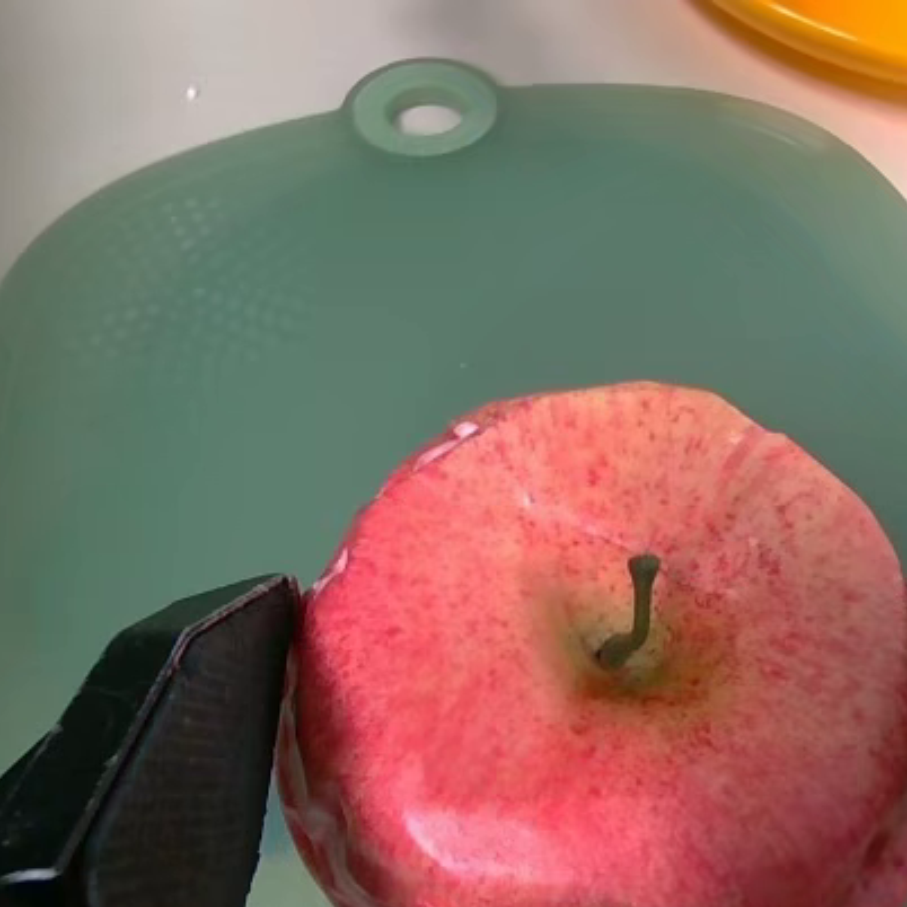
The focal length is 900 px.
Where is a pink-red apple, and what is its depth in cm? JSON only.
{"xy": [626, 822], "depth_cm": 7.5}
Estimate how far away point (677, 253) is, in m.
0.202
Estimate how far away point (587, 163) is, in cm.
21.4
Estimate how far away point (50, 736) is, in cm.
6.4
